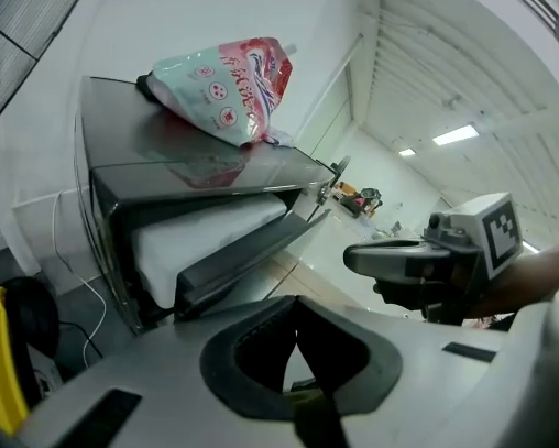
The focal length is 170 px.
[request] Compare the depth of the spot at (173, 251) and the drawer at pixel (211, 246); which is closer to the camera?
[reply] The spot at (173, 251) is nearer.
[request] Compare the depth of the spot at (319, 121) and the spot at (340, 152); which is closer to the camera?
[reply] The spot at (319, 121) is nearer.
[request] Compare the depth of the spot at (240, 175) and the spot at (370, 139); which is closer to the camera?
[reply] The spot at (240, 175) is nearer.
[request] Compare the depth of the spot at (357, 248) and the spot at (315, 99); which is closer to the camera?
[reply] The spot at (357, 248) is nearer.
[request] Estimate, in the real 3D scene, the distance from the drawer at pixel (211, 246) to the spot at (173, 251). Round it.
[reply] It comes to 3 centimeters.
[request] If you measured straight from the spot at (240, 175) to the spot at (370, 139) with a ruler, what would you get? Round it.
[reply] Close to 595 centimeters.
